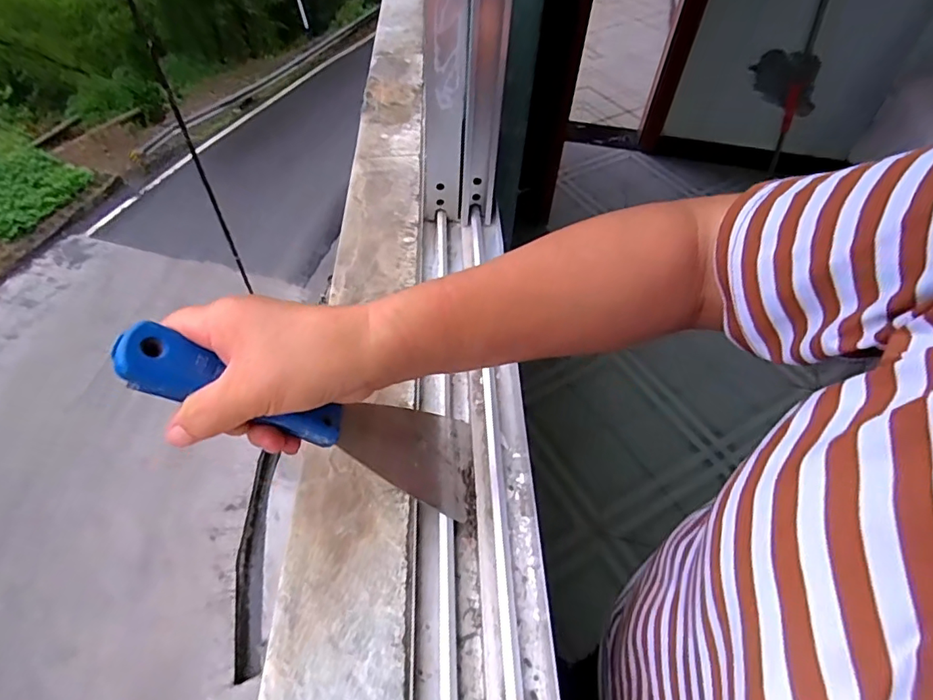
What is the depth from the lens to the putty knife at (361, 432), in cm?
30.3
